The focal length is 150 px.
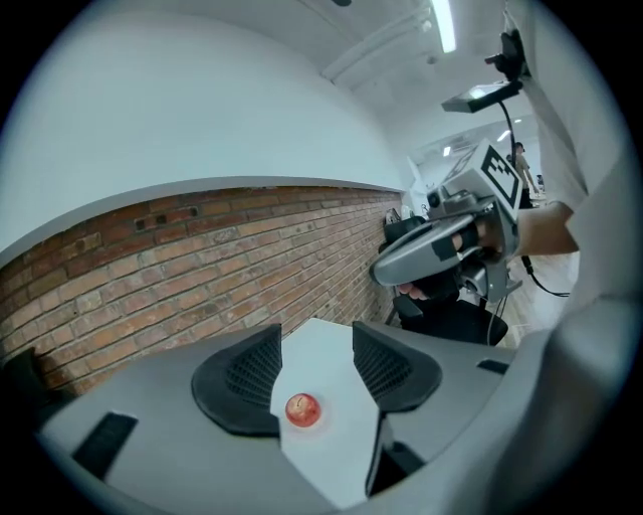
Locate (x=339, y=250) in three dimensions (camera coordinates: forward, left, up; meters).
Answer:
(0.977, -0.131, 0.018)

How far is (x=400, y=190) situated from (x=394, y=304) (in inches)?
83.91

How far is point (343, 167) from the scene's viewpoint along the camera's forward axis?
0.921 m

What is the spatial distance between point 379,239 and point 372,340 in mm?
1526

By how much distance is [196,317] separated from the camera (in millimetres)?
405

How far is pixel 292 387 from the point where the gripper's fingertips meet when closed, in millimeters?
437

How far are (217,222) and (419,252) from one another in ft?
2.023

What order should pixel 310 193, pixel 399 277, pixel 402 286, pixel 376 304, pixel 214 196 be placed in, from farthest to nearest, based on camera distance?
pixel 376 304 → pixel 310 193 → pixel 214 196 → pixel 402 286 → pixel 399 277

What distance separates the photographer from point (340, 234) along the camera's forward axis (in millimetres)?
1011

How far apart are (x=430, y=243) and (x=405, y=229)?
3.660 feet

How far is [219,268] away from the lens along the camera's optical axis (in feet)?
1.606

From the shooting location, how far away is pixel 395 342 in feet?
0.199

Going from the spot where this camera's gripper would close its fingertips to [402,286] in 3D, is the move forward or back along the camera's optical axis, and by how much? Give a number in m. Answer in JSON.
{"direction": "forward", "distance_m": 0.043}

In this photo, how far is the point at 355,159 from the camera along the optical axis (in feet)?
3.546

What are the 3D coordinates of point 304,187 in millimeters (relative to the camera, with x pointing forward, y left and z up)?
(839, 82, 387)

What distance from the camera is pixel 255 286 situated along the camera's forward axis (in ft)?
1.891

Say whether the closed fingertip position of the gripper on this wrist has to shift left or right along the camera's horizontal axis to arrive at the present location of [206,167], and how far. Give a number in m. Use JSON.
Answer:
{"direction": "left", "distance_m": 0.352}

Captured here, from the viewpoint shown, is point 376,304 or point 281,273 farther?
point 376,304

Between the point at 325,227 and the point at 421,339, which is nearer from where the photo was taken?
the point at 421,339

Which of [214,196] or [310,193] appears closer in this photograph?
[214,196]

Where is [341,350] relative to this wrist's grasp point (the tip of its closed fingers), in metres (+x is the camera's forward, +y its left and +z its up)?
(0.353, -0.068, -0.279)

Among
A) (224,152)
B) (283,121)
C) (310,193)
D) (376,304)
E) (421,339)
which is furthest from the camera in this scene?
(376,304)

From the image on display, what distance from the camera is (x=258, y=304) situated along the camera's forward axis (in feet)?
1.874

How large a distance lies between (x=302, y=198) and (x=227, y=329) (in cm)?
72.5

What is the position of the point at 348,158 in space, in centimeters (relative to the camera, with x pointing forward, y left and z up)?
(99.4, -21.5, 70.2)

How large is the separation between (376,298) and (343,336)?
0.842m

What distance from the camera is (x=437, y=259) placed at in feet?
0.330
